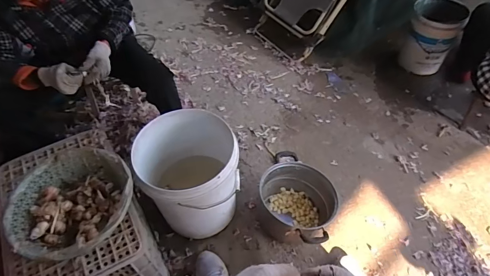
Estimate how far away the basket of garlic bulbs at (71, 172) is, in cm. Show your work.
Edge pixels: (7, 204), (130, 203)
Actual span ~ 37.2 cm
Span in pixels = sqrt((130 - 7)**2 + (204 - 203)**2) = 123 px
Focal length ~ 340 px
Depth = focal length * actual span / span in pixels = 340 * 37.2 / 123 = 102.8 cm
